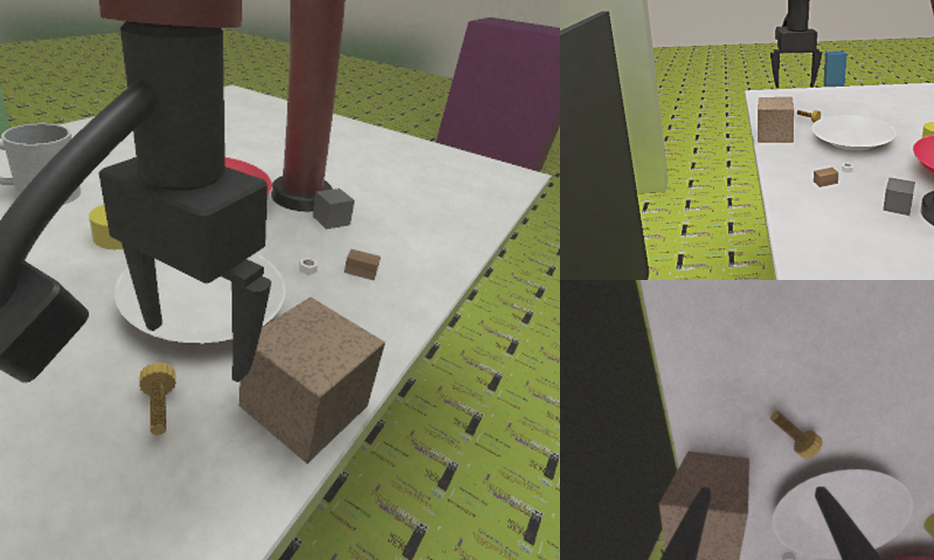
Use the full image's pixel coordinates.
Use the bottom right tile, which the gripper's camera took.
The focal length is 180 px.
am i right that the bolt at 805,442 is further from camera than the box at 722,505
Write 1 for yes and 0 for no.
1
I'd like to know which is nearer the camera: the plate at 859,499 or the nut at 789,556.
The plate
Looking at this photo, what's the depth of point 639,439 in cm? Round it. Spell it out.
Seventy-one centimetres
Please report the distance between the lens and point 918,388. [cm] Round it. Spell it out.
Seventeen centimetres
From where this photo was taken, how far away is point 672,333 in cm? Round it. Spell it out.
Sixteen centimetres
